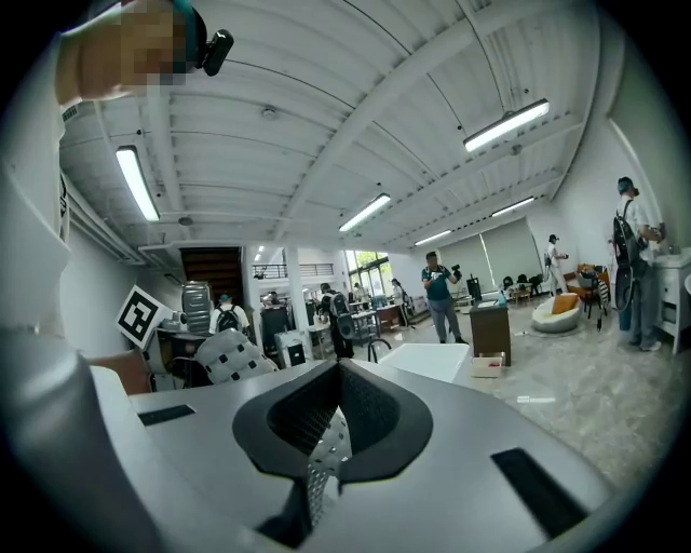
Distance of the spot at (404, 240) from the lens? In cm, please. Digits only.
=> 486.4
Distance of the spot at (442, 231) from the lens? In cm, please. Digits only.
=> 412.8
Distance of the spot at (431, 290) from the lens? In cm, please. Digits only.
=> 256.2
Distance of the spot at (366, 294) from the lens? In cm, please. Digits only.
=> 463.0
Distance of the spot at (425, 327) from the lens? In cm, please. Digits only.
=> 400.8
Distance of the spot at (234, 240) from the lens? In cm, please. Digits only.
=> 269.0
